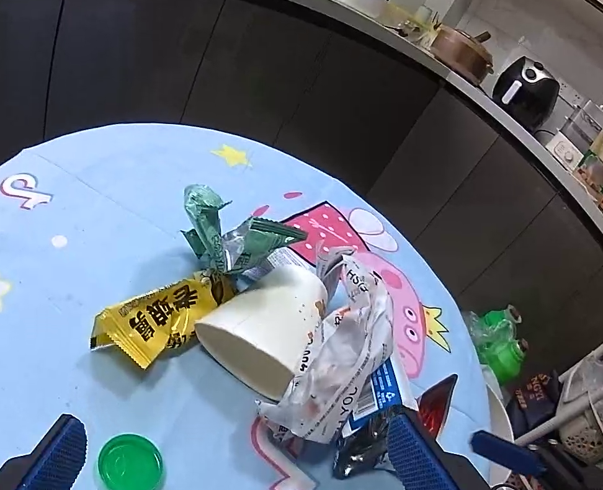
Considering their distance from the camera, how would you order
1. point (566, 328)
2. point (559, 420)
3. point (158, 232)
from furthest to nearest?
point (566, 328) > point (559, 420) > point (158, 232)

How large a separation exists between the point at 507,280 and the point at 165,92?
132.3cm

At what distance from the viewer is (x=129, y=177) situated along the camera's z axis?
1.146 ft

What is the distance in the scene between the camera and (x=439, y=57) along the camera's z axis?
1.460 meters

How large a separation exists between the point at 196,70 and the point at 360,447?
33.70 inches

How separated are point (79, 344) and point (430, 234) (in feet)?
5.067

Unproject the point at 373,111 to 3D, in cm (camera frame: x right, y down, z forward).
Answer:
(27.3, -49.4, 133.7)

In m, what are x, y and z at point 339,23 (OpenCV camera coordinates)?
(0.127, -0.626, 0.944)

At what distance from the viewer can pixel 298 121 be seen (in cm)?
115.7

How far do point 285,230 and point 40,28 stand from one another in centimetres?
67.4

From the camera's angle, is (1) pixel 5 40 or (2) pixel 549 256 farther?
(2) pixel 549 256

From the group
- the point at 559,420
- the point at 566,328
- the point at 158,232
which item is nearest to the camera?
the point at 158,232

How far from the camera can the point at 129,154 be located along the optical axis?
0.378 metres

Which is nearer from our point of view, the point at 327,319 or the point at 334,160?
the point at 327,319

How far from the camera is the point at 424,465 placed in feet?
0.283

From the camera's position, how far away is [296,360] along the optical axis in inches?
8.91

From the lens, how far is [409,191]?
1627 mm

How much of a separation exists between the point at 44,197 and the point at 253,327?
22.4cm

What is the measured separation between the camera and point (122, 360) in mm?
217

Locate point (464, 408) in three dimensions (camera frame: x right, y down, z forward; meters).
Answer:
(0.171, 0.154, 0.335)

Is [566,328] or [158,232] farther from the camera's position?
[566,328]

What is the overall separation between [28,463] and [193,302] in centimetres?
18.7

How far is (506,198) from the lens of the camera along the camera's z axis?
1314 mm
